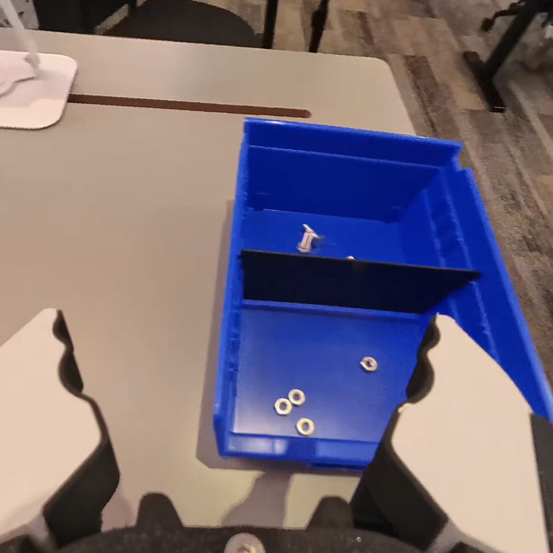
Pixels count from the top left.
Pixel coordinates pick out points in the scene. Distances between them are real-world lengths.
For the log: distance between point (240,372) and point (53,370)?
Approx. 23 centimeters.
Report the point-to-point distance between point (471,150) and point (372,239).
Approx. 177 centimeters.
What's the range from the camera to point (471,150)?
Approx. 188 centimeters.
What depth would a depth sensor at the camera report for point (328,21)?
Approx. 245 centimeters.
Estimate depth: point (240,372).
Approx. 30 centimeters.
